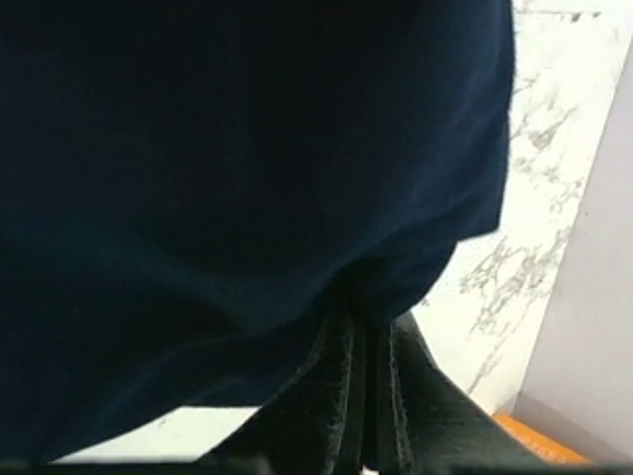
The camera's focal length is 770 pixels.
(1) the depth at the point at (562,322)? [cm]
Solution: 54.0 centimetres
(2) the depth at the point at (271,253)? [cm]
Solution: 13.2 centimetres
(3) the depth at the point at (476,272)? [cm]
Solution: 43.4 centimetres
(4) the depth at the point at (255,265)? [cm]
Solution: 13.4 centimetres
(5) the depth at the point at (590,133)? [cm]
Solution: 47.4 centimetres
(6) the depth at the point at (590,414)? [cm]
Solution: 54.0 centimetres
